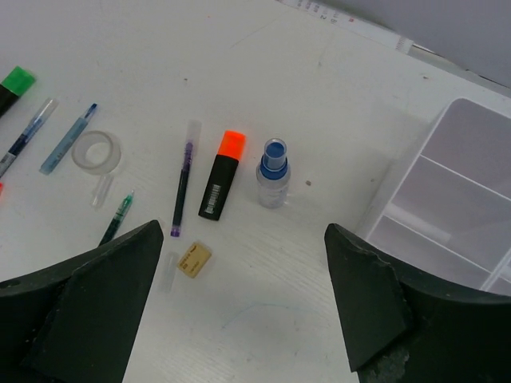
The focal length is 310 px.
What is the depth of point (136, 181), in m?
0.369
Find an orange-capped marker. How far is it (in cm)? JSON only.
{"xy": [226, 163], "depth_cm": 35.5}
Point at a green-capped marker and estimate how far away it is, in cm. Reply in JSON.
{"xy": [20, 80], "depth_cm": 39.9}
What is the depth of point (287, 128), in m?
0.380
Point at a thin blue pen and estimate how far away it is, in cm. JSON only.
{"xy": [66, 143], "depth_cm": 37.8}
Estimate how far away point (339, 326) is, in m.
0.319
